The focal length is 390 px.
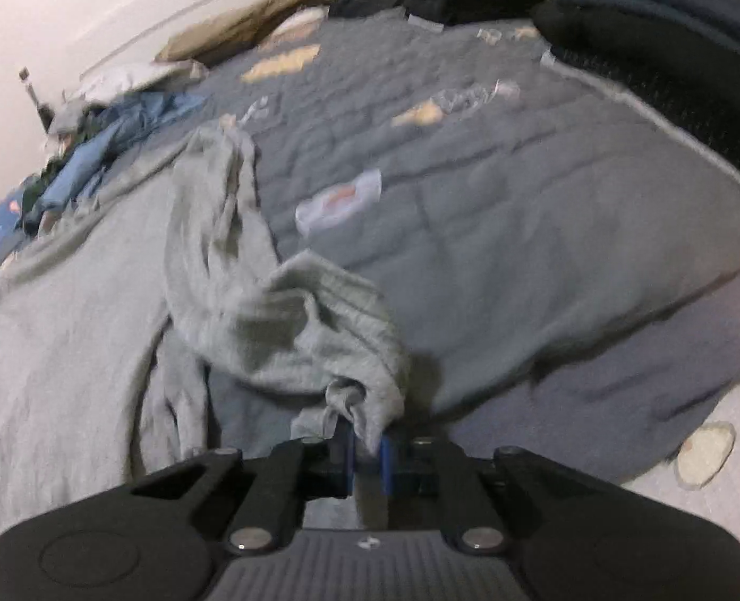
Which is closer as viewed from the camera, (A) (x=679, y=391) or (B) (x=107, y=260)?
(A) (x=679, y=391)

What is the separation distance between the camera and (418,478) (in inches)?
3.32

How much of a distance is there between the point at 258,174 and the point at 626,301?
325mm

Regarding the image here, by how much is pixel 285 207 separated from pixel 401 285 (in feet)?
0.454

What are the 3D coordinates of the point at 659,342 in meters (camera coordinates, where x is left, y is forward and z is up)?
(-0.138, 0.151, -0.017)

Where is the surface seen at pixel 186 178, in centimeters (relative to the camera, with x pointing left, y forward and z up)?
(17.3, 33.5, 11.8)

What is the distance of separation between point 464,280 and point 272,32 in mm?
1496

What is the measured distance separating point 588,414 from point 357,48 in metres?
0.781

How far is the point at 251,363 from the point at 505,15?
2.761 feet

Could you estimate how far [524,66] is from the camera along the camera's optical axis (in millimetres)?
385

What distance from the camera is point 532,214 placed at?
0.208 meters

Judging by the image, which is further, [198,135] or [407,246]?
[198,135]

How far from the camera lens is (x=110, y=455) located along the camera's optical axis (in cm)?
16.6

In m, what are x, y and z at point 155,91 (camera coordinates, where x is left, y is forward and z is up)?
(0.642, 0.948, 0.646)

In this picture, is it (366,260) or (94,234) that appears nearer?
(366,260)

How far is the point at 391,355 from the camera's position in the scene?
0.444ft

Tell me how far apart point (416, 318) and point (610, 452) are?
11.0 cm

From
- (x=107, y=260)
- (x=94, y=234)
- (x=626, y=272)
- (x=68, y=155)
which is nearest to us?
(x=626, y=272)

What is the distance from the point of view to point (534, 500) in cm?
6.2

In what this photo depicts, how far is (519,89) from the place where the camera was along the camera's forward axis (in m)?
0.333

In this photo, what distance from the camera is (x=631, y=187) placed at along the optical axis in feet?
0.662

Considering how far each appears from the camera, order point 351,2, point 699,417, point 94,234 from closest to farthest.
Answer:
point 699,417 → point 94,234 → point 351,2

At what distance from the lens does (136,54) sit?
132.5cm
